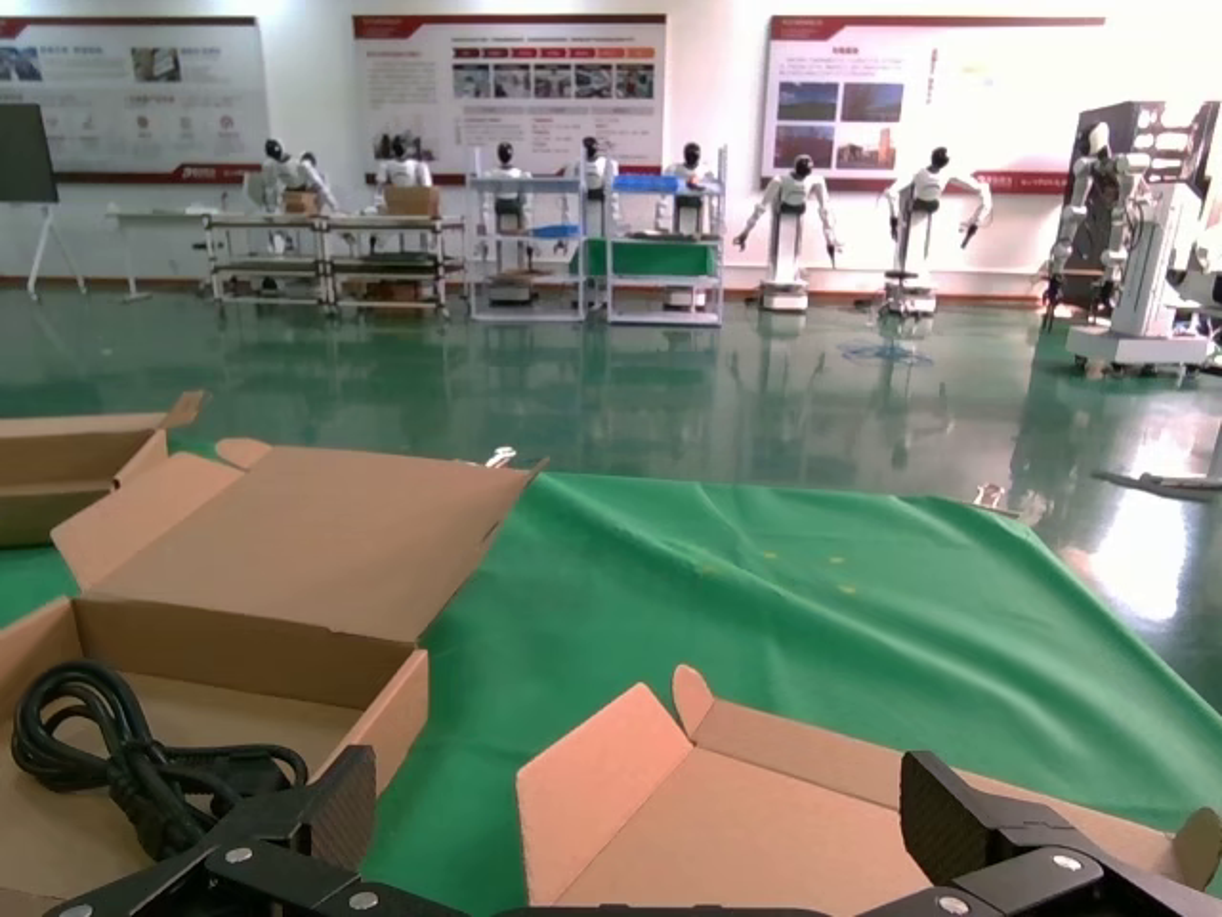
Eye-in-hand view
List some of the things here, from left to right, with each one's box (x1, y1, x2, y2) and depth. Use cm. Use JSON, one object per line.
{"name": "small brown cardboard box", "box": [0, 392, 204, 546], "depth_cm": 77.0}
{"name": "open cardboard box", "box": [0, 441, 533, 917], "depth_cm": 47.0}
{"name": "wall poster board", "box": [0, 17, 267, 183], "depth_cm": 558.0}
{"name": "black power cable", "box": [11, 661, 307, 860], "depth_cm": 33.8}
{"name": "white humanoid robot", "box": [262, 139, 338, 214], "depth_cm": 542.4}
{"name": "small brown cardboard box", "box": [284, 191, 319, 216], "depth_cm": 529.9}
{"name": "white metal workbench", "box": [317, 214, 466, 315], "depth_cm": 514.8}
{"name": "wall poster board", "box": [353, 15, 666, 181], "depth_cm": 543.0}
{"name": "white humanoid robot", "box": [374, 136, 433, 208], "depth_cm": 528.3}
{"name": "small brown cardboard box", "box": [384, 187, 441, 220], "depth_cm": 501.9}
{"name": "white humanoid robot", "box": [479, 141, 533, 306], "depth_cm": 518.4}
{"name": "open cardboard box", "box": [517, 667, 1222, 915], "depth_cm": 37.8}
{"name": "white humanoid robot", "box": [561, 136, 621, 239], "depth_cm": 495.3}
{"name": "white humanoid robot", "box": [655, 141, 720, 309], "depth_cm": 486.4}
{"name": "white humanoid robot", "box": [733, 155, 842, 311], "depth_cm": 470.2}
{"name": "wall poster board", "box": [760, 15, 1104, 195], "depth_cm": 512.1}
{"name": "white humanoid robot", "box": [882, 147, 993, 319], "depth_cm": 464.3}
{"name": "white humanoid robot", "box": [1044, 122, 1211, 367], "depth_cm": 380.9}

